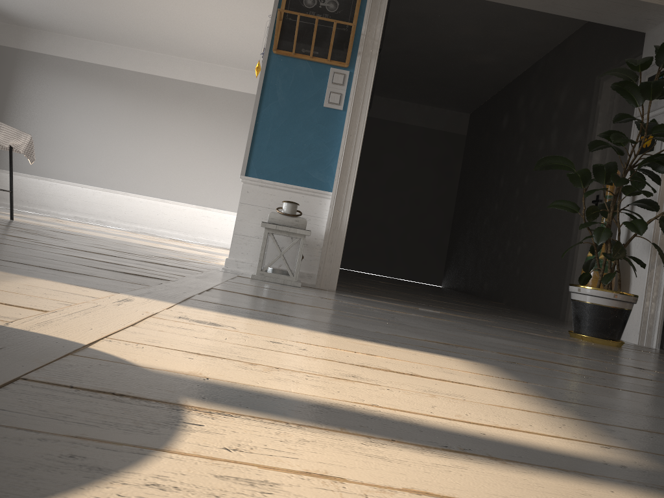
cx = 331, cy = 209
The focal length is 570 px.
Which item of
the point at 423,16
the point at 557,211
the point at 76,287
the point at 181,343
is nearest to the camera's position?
the point at 181,343

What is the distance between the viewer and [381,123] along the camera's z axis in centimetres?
978

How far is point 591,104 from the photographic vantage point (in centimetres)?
541

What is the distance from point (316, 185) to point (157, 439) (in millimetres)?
3048

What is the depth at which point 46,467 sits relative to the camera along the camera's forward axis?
487 mm

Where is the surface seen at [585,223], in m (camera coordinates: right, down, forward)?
(1.47, 0.08, 3.33)

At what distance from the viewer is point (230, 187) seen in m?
9.57

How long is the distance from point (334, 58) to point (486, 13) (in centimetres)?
310

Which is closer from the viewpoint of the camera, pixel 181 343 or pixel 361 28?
pixel 181 343

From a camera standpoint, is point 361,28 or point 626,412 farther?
point 361,28

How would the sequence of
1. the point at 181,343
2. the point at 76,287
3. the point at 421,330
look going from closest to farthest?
1. the point at 181,343
2. the point at 76,287
3. the point at 421,330

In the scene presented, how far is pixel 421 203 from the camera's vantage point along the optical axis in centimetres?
973

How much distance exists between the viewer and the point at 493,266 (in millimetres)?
7269

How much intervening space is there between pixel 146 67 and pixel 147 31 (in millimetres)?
1094

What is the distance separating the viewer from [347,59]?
143 inches

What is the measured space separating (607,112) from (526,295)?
203 centimetres

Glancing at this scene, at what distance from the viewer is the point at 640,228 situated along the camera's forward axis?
3.00 metres

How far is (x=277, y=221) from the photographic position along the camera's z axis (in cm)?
327

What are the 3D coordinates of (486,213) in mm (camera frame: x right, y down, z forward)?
(2143, 45, 7950)

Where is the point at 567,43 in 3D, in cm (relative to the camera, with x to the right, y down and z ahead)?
(256, -181, 624)

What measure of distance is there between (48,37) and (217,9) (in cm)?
399

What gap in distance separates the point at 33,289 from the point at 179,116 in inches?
337

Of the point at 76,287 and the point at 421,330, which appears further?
the point at 421,330
